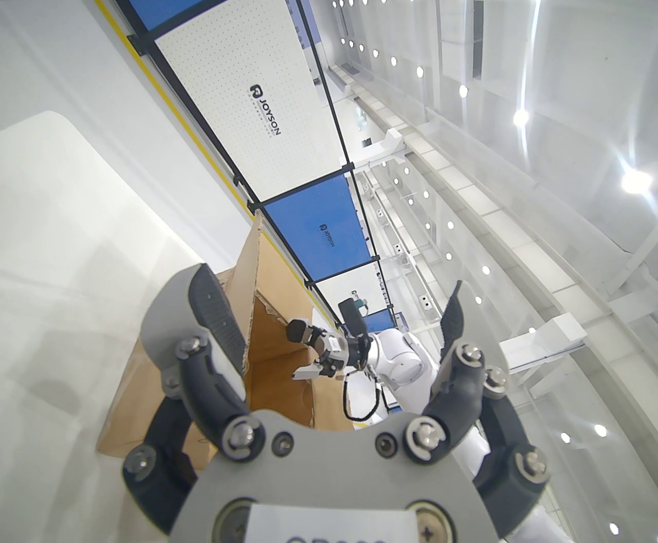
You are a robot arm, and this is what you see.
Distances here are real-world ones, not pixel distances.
Operator: how far apart the spot at pixel <404, 277> and the spot at pixel <498, 81>
Robot: 4.69 m
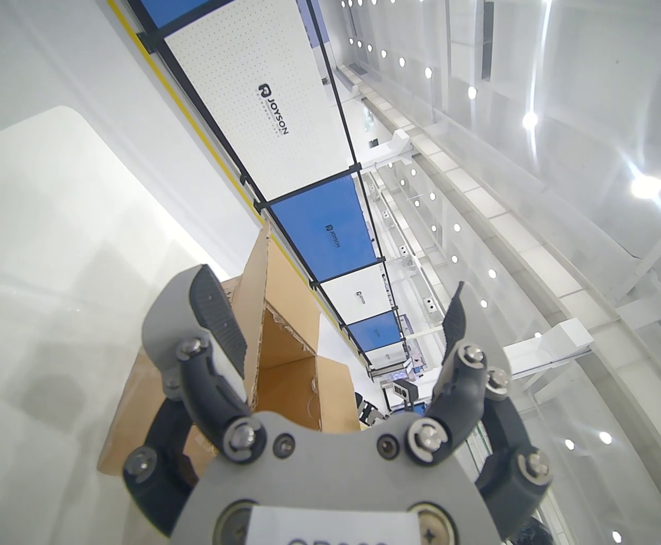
Operator: how far apart the spot at pixel <360, 20> and the spot at pixel <571, 209>
Robot: 8.39 m
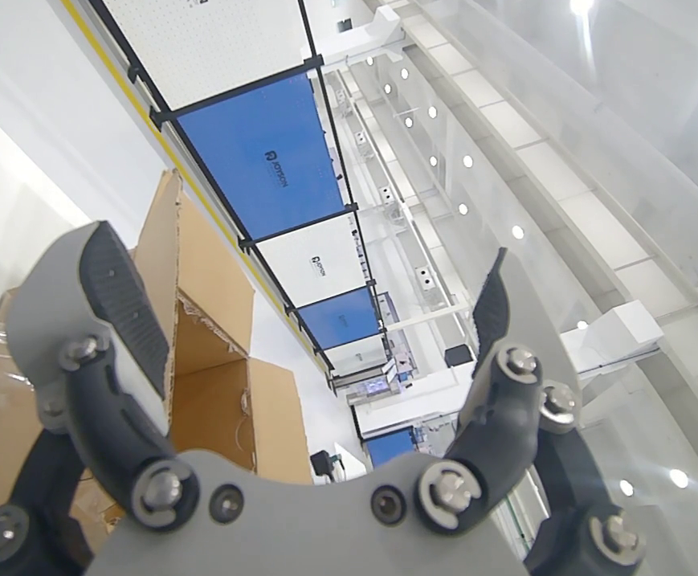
Operator: how far apart the spot at pixel <140, 28> and the spot at pixel <667, 565>
Robot: 8.03 m
